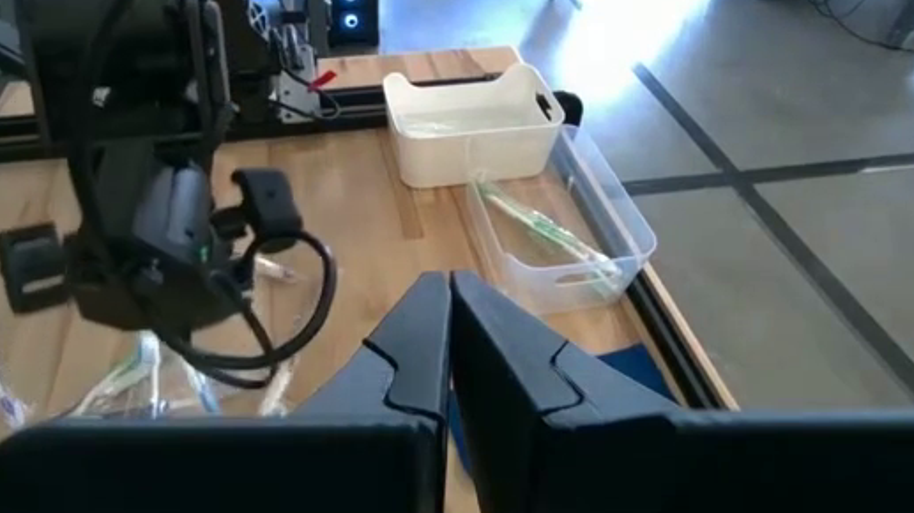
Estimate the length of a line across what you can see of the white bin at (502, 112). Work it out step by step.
Physical size ~ 20.3 cm
Edge pixels: (392, 132), (563, 113)
Size in the image = sqrt((563 - 392)**2 + (132 - 113)**2) = 172 px
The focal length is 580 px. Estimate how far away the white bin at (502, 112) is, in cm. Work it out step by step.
Depth = focal length * physical size / size in the image = 580 * 20.3 / 172 = 68.5 cm
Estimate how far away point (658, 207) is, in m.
1.869
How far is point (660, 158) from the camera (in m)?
2.056
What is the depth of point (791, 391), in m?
1.401
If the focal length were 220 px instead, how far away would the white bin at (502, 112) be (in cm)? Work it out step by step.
Depth = focal length * physical size / size in the image = 220 * 20.3 / 172 = 26.0 cm
